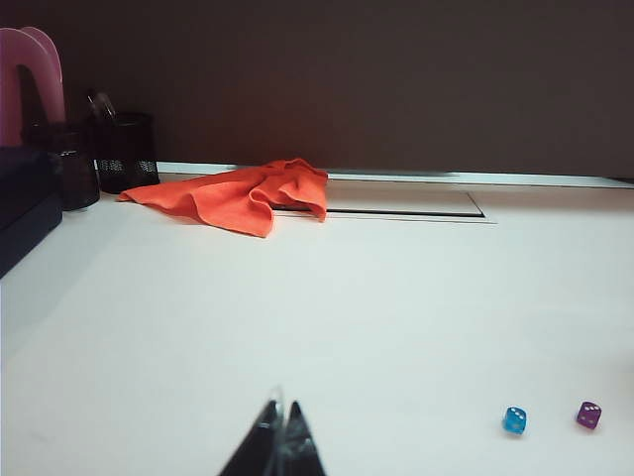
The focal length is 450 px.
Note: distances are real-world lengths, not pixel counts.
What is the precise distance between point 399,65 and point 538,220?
0.284m

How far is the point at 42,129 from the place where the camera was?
547 mm

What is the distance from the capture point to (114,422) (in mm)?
292

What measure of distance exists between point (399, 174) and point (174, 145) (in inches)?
14.07

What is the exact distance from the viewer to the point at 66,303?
0.408 metres

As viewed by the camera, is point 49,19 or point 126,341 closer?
point 126,341

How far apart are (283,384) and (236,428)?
0.157 feet

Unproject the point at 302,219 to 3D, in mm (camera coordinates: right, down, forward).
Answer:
(-30, -26, 588)

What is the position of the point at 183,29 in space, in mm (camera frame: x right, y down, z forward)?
(-192, -285, 614)

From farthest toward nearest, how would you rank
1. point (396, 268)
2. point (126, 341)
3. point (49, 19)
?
point (49, 19) > point (396, 268) > point (126, 341)

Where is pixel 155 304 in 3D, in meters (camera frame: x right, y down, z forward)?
(-0.155, 0.060, 0.410)

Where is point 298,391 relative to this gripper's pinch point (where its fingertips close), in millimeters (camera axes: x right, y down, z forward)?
(-10, 70, 225)

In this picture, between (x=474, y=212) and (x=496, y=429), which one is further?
(x=474, y=212)

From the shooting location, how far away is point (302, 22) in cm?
60.7

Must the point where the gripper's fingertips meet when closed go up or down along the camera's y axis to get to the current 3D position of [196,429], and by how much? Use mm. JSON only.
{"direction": "down", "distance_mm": 84}

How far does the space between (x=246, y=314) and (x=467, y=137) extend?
45.8cm

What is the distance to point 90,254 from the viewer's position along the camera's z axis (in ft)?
1.610

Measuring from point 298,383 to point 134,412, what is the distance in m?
0.111

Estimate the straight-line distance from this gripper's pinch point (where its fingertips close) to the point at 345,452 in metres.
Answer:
0.205

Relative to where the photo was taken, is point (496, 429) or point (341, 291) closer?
point (496, 429)

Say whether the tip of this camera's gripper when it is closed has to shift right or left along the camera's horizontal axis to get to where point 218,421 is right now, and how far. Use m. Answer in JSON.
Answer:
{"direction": "left", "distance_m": 0.060}

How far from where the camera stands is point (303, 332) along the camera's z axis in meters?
0.379

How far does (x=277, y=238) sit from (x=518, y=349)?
28.8 centimetres

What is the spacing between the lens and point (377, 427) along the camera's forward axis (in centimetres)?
29.3

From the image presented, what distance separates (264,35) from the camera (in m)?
0.616

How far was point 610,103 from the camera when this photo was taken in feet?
2.144

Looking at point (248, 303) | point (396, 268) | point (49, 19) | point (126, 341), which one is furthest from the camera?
point (49, 19)
